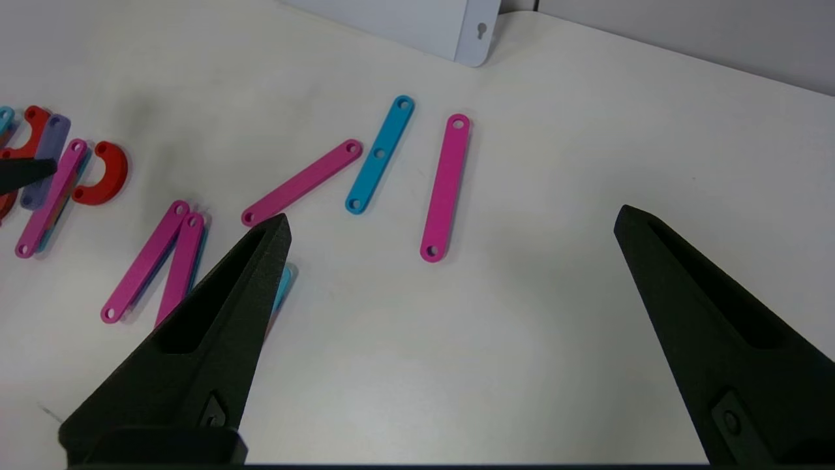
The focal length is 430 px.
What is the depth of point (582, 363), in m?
0.325
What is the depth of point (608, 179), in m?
0.353
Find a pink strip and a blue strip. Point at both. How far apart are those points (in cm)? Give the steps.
Pink strip: pixel (326, 167), depth: about 38.8 cm
Blue strip: pixel (401, 109), depth: about 38.8 cm
Difference across the image: about 8.6 cm
Depth difference = 38.8 - 38.8 = 0.0 cm
Total distance = sqrt(difference across the image^2 + depth difference^2) = sqrt(8.6^2 + 0.0^2) = 8.6 cm
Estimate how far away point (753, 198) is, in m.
0.332
